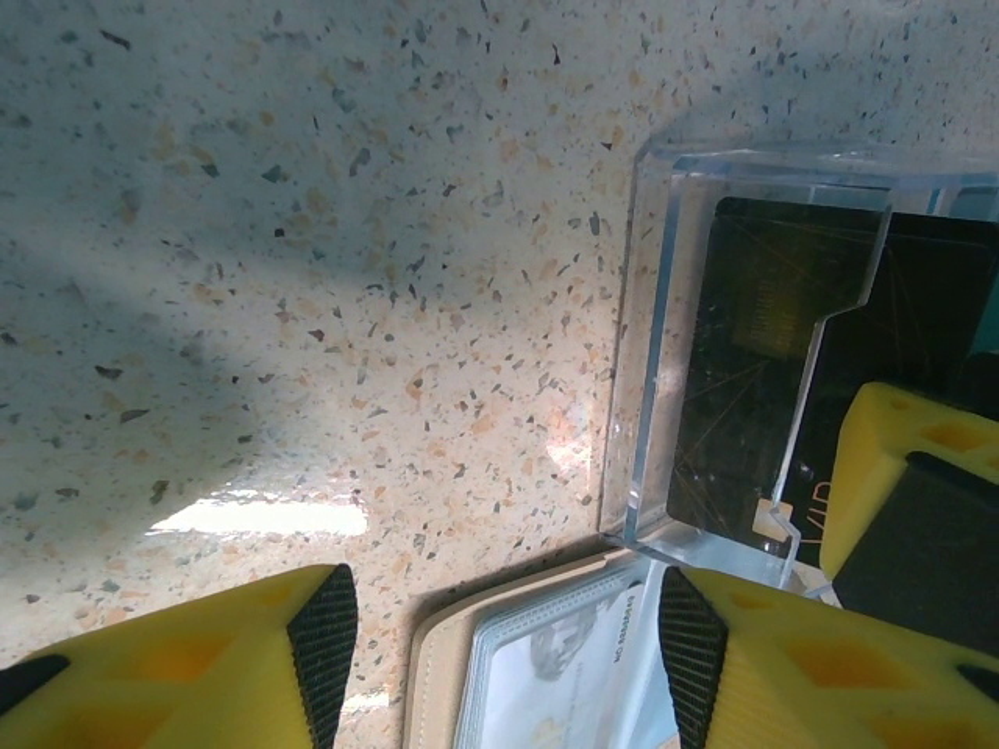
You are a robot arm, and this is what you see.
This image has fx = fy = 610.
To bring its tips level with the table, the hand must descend 1.6 inches.
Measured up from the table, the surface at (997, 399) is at 2.4 inches.
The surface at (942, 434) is 2.6 inches above the table.
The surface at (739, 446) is 0.9 inches above the table.
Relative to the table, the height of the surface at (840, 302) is 1.4 inches.
